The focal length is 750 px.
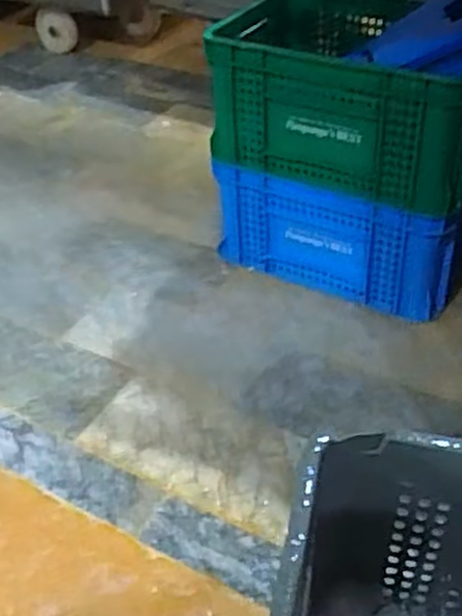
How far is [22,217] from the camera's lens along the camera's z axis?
1.870 metres

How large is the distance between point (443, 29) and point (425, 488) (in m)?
0.961

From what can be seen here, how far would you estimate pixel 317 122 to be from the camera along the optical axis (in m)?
1.398

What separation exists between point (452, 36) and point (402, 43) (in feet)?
0.327

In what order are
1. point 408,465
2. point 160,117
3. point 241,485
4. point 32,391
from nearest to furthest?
point 408,465 < point 241,485 < point 32,391 < point 160,117

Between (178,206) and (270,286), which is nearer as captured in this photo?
(270,286)

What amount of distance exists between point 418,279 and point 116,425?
0.643 m

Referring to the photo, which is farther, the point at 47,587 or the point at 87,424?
the point at 87,424

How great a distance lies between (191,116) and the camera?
2.343m

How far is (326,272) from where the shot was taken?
1592 millimetres

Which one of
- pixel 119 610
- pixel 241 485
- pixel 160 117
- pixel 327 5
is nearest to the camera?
pixel 119 610

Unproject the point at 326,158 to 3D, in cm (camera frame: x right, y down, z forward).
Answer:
(17.9, -28.1, 142.6)

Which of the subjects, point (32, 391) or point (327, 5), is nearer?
point (32, 391)

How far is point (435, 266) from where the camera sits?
1.445 metres

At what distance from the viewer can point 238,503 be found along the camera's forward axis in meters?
1.197

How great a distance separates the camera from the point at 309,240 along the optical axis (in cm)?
156.9

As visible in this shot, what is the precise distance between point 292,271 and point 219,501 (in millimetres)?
598

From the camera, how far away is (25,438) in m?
1.322

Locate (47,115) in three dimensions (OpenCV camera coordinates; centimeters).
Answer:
(-57.1, -59.6, 234.4)

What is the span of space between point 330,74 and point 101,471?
79.1 cm

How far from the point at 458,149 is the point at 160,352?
67.5 cm

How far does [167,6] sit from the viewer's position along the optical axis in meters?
2.686

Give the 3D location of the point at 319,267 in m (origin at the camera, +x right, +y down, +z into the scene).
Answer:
(0.186, -0.085, 1.597)
